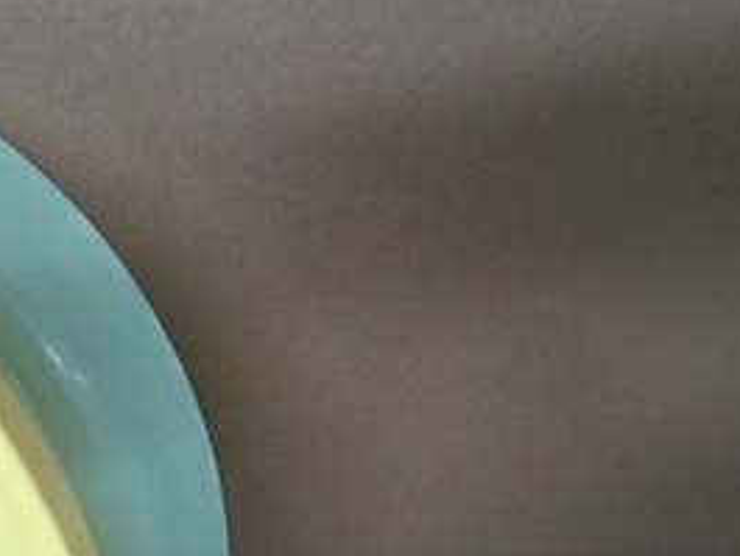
Q: the depth at the green plate in inches? Return JSON.
A: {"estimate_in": 6}
